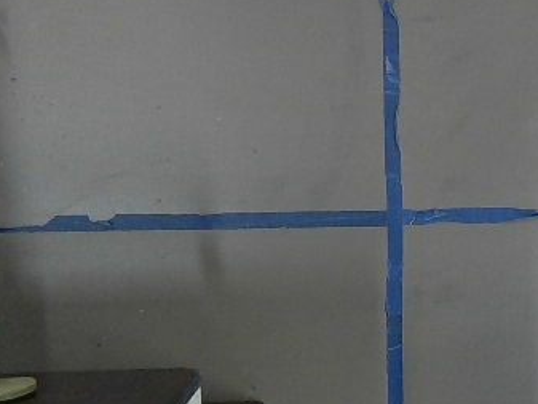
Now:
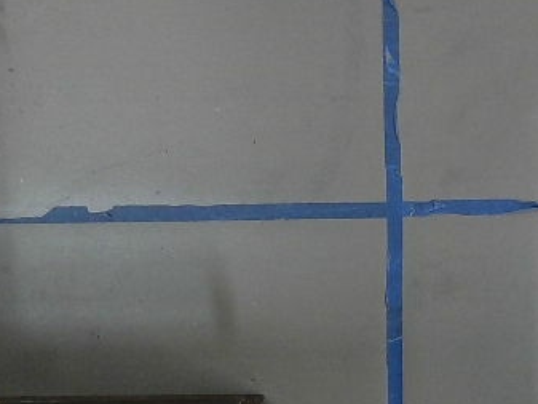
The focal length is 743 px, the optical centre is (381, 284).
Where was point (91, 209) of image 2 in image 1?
[93, 218]
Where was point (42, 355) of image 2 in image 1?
[43, 363]
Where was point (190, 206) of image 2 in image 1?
[191, 215]
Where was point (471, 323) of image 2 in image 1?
[471, 331]
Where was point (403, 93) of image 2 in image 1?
[403, 102]
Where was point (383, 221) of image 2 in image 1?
[384, 229]
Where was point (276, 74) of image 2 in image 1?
[277, 83]
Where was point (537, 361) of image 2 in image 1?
[537, 369]
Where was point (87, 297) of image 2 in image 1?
[88, 306]
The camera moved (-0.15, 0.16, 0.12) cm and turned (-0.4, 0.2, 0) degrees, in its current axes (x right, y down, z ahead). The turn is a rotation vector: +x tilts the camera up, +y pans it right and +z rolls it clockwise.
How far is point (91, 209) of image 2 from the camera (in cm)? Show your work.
Same point in image 1: (93, 218)
Lens distortion: small
With the camera's turn undone = (93, 218) rotated by (0.4, -0.2, 0) degrees = (90, 213)
Disparity in y = 213 − 209 = 4 px, too small to triangulate
Depth ≈ 45.9 cm
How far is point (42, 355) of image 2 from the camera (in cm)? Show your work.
Same point in image 1: (43, 363)
Lens distortion: small
With the camera's turn undone = (43, 363) rotated by (0.4, -0.2, 0) degrees = (40, 358)
Disparity in y = 358 − 355 = 3 px, too small to triangulate
Depth ≈ 47.3 cm
